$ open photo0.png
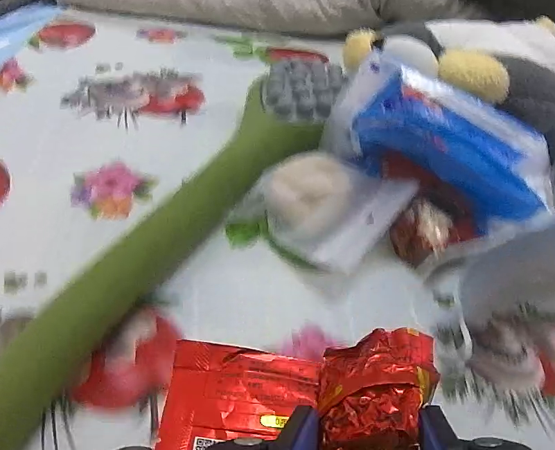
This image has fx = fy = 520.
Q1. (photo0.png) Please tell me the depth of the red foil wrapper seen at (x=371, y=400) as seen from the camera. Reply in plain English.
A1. Around 0.146m.

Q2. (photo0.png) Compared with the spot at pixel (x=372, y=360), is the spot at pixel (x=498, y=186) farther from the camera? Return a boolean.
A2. true

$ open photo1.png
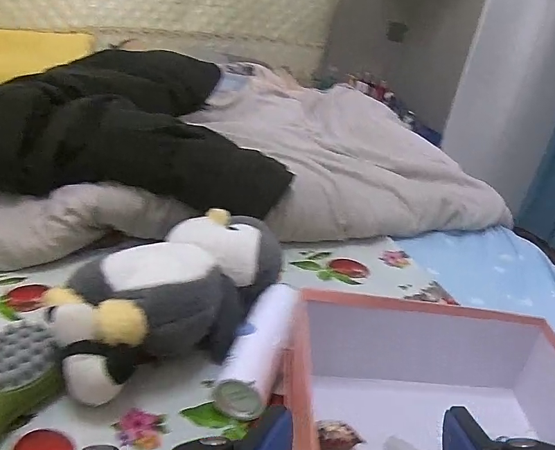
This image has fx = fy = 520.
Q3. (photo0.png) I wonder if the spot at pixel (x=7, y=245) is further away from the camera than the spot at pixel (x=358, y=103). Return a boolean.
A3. false

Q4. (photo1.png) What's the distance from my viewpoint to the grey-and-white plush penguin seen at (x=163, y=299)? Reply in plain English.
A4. It's roughly 0.520m from the lens.

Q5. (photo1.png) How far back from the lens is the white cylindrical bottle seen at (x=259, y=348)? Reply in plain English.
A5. Somewhere near 0.552m.

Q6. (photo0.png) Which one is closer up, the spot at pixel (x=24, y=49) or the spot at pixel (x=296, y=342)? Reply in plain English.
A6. The spot at pixel (x=296, y=342) is in front.

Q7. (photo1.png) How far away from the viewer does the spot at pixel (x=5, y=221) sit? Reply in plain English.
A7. Roughly 0.701m from the viewpoint.

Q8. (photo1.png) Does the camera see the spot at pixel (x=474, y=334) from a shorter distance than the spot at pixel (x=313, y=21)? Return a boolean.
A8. true

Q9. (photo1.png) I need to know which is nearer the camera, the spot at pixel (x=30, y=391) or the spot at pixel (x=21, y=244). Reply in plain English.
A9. Looks like the spot at pixel (x=30, y=391).

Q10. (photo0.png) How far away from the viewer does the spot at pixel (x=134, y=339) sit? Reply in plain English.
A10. The depth is 0.245m.

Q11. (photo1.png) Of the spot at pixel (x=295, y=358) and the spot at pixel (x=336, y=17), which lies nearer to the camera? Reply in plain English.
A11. That would be the spot at pixel (x=295, y=358).

